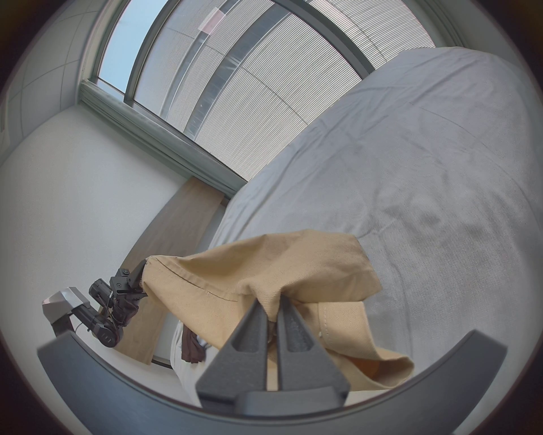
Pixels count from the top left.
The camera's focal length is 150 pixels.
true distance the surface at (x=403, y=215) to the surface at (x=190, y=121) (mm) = 1582
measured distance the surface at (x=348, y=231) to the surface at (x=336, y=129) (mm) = 481
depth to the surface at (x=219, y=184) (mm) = 1379
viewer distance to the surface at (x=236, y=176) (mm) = 1346
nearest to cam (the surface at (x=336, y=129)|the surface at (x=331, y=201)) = surface at (x=331, y=201)
